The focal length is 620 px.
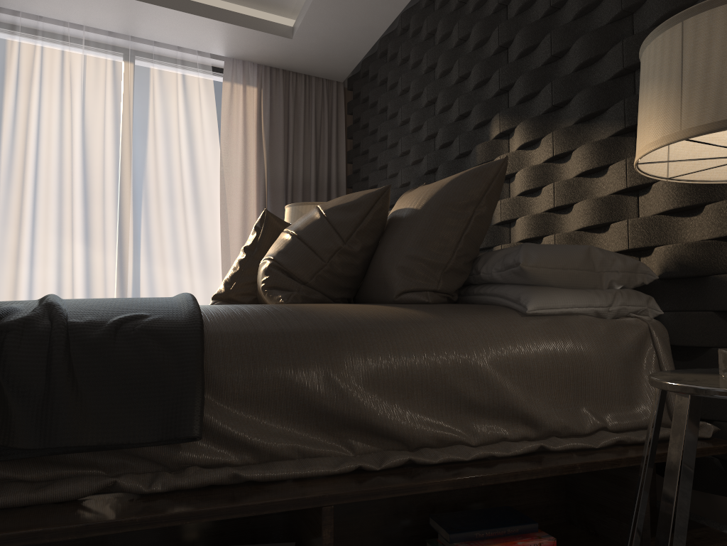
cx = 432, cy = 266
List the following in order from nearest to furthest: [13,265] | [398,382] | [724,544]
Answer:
1. [398,382]
2. [724,544]
3. [13,265]

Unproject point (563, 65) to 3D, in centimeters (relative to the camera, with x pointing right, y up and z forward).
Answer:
(51, 78, 243)

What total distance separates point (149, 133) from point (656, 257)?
144 inches

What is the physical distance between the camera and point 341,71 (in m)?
4.92

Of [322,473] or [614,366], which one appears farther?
[614,366]

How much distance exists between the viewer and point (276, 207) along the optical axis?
187 inches

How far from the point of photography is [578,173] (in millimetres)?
2266

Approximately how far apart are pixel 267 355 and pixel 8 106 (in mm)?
3669

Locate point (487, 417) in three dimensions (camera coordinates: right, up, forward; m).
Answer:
(0.13, -0.36, 1.49)

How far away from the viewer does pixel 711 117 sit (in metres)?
1.00

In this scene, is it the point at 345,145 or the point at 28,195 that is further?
the point at 345,145

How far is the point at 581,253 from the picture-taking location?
1.84 meters

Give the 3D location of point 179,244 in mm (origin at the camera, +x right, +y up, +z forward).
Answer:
(-1773, 158, 4379)

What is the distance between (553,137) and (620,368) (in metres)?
1.07

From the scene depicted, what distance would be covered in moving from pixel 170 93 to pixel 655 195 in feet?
12.1

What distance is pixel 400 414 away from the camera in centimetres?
140

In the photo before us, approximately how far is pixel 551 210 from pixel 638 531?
1399 mm

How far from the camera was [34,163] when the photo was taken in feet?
13.1

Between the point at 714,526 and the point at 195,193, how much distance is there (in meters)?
3.91

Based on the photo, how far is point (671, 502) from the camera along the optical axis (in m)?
1.03

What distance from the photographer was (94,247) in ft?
13.3

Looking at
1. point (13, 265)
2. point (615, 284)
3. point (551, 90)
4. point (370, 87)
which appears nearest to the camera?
point (615, 284)
